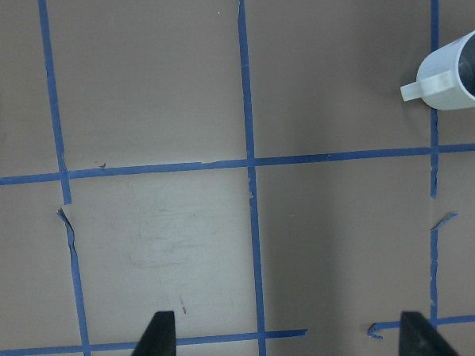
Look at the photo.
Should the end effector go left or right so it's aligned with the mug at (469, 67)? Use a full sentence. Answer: To reach the mug at (469, 67), the hand has to go right.
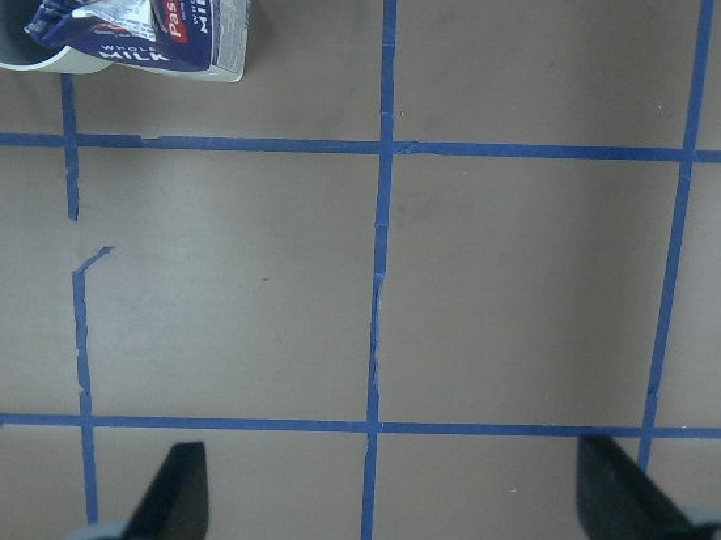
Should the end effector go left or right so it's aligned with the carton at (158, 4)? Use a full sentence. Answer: To reach the carton at (158, 4), the hand has to go left.
